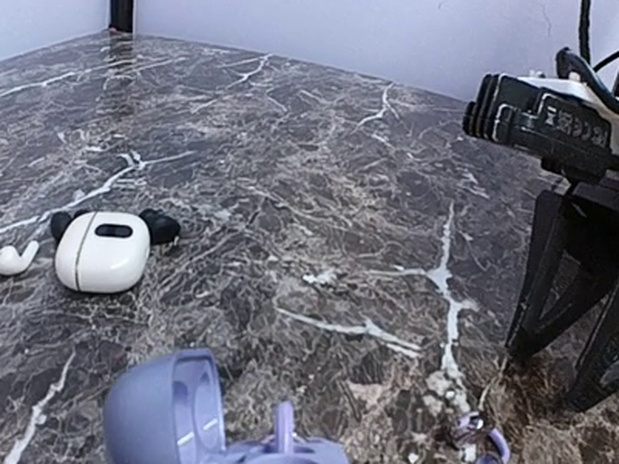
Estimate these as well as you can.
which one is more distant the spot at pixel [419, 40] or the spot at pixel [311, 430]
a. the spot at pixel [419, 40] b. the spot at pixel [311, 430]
a
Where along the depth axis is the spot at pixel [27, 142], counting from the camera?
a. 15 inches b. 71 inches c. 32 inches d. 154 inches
a
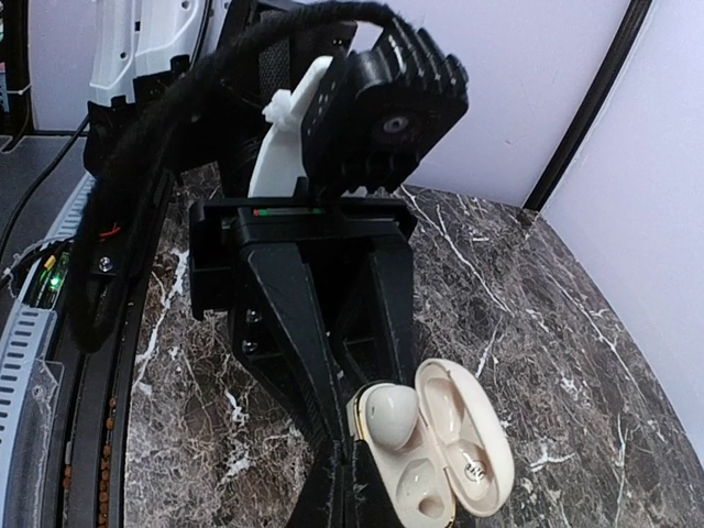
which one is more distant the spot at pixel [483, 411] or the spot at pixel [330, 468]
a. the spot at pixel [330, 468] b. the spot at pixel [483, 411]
b
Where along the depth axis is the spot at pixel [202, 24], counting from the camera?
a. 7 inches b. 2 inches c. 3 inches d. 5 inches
a
